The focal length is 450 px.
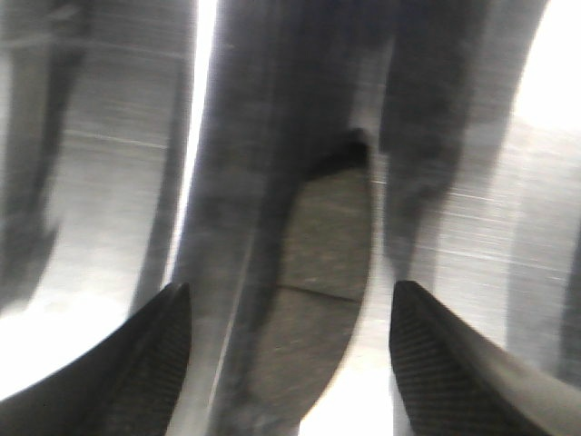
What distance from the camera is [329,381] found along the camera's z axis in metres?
0.183

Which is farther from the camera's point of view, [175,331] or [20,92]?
[20,92]

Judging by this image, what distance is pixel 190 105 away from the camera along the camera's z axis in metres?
0.179

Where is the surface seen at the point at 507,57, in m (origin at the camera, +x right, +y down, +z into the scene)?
(0.081, -0.054, 0.167)

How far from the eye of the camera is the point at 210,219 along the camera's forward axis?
18.7 cm

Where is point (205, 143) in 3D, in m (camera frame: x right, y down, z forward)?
(-0.034, -0.025, 0.182)

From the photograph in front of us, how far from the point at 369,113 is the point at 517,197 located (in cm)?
6.6

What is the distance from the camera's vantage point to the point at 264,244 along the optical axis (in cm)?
18.6

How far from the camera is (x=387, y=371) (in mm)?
191

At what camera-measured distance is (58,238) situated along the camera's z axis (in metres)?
0.195

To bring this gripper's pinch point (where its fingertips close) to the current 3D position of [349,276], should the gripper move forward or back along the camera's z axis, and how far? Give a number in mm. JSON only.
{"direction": "forward", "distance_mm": 52}

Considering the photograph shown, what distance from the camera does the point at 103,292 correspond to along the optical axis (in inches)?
7.80

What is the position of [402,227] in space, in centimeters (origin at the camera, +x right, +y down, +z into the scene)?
(4.4, 0.9, 17.4)

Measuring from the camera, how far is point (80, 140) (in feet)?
0.604

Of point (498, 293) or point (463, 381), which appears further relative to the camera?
point (498, 293)

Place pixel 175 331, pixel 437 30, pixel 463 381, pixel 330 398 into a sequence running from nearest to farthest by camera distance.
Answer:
1. pixel 463 381
2. pixel 175 331
3. pixel 437 30
4. pixel 330 398

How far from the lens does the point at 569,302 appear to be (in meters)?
0.180

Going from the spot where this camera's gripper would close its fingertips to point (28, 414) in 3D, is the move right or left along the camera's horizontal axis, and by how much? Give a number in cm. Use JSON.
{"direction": "left", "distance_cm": 3.6}

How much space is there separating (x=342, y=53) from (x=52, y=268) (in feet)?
0.500

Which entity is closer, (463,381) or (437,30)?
(463,381)

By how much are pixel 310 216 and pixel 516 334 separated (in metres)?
0.097

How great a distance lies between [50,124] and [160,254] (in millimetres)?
68

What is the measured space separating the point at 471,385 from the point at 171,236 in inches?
5.59

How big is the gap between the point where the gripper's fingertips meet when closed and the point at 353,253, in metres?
0.058

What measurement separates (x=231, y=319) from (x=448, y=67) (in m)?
0.134

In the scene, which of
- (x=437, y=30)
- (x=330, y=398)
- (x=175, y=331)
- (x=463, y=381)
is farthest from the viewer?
(x=330, y=398)

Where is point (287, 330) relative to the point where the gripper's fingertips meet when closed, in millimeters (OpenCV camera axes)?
(-1, 23, 66)
